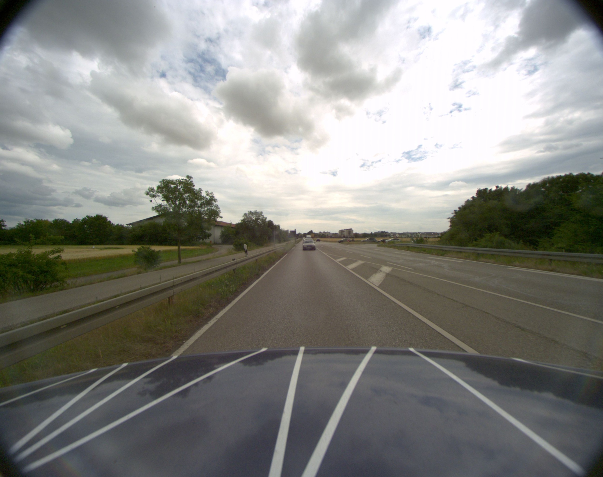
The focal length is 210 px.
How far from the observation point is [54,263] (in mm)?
8226

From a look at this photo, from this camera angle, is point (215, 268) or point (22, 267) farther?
point (215, 268)

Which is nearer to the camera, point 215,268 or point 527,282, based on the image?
point 527,282

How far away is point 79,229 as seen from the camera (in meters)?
50.4

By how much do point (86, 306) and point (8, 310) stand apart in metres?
1.89

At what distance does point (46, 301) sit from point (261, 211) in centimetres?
4589

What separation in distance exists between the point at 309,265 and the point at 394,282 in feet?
20.5

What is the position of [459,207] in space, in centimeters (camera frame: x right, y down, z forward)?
(2449, -517, 3313)

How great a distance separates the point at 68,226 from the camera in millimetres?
52966

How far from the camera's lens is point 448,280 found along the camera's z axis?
782 cm

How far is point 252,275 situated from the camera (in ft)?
29.5

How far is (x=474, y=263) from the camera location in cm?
1198

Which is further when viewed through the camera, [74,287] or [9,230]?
[9,230]

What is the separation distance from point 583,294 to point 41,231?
86.6 metres

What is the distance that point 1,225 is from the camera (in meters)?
53.0

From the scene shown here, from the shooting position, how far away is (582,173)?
24484mm

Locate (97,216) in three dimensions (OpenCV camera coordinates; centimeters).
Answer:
(-5019, -590, 5169)

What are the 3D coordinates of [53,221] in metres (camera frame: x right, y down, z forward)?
(-61.70, -4.69, 52.44)

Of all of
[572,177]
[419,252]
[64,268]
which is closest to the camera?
[64,268]

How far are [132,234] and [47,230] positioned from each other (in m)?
27.5

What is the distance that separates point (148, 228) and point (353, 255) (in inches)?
2083

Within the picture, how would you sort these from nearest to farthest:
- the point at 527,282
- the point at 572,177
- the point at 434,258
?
the point at 527,282
the point at 434,258
the point at 572,177

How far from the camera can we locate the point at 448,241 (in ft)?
78.5
